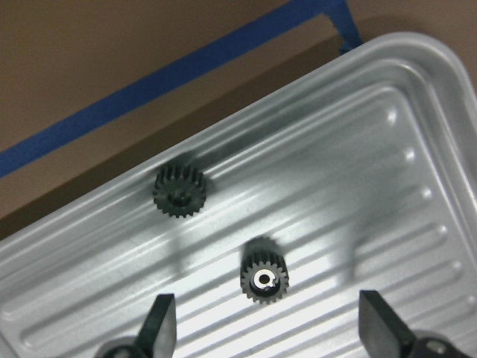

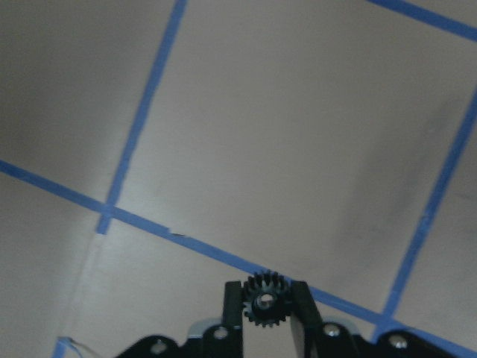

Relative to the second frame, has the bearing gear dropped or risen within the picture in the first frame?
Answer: risen
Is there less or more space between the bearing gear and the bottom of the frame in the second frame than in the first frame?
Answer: less
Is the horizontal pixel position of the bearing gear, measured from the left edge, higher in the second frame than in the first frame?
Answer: yes
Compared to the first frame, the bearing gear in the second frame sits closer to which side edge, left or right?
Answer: right
